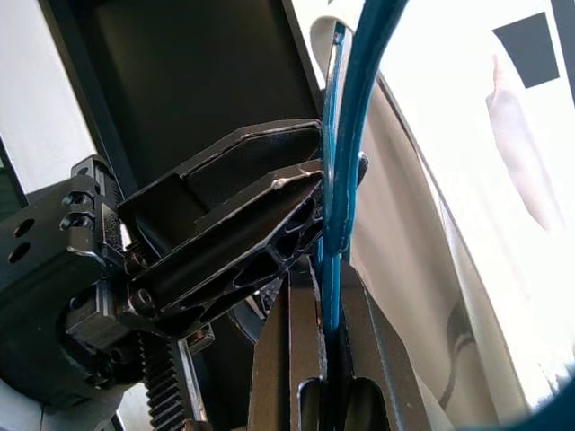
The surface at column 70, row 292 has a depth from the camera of 9.8 cm.
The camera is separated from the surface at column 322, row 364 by 6.8 cm.
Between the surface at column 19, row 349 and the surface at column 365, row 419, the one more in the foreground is the surface at column 365, row 419.
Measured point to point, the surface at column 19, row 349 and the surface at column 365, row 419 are 9.8 cm apart.
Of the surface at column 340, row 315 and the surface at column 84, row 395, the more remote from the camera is the surface at column 84, row 395.
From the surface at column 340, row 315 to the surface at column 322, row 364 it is 1.2 cm.
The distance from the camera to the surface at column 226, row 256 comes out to 9.8 cm.
